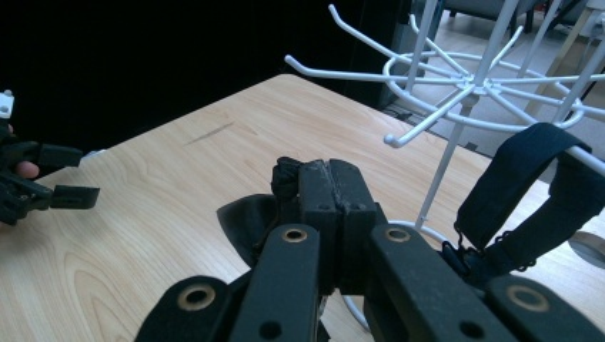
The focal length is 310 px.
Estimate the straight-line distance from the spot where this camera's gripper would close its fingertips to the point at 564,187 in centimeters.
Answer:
11.6

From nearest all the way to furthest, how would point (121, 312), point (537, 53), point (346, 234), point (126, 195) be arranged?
point (346, 234)
point (121, 312)
point (126, 195)
point (537, 53)

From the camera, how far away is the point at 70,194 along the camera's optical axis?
0.993ft

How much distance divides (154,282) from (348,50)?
1.268m

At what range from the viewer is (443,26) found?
10.000 ft

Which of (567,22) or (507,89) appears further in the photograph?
(567,22)

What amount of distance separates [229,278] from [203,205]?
4.08 inches

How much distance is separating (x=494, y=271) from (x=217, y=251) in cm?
24.6

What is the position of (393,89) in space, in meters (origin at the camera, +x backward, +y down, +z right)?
(-0.163, -0.043, 0.048)

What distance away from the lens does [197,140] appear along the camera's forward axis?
1.516 feet

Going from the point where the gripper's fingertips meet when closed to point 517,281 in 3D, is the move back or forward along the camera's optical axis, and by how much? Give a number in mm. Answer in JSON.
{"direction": "back", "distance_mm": 55}

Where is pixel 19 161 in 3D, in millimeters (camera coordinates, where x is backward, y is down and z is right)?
(-322, -9, -295)

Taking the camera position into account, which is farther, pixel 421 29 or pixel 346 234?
pixel 421 29

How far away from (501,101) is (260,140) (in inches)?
13.84

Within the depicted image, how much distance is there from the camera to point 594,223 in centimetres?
36.3

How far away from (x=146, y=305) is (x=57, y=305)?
78mm

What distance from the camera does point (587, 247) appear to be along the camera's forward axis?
13.46 inches

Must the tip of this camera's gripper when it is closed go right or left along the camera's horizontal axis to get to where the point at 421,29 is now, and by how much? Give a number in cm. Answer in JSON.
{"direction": "right", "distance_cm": 4.5}

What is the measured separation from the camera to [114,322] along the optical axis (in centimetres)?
26.5

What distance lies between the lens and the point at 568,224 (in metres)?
0.146

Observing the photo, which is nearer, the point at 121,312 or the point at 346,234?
the point at 346,234

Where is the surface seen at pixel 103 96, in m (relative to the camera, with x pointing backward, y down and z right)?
(-0.854, -0.207, -0.550)

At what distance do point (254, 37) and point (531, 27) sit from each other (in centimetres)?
292.8

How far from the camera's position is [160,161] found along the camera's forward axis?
1.395 ft

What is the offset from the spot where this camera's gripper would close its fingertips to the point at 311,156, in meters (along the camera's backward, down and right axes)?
(-0.329, -0.027, 0.005)

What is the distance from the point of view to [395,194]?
388 millimetres

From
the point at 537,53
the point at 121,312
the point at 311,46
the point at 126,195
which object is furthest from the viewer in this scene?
the point at 537,53
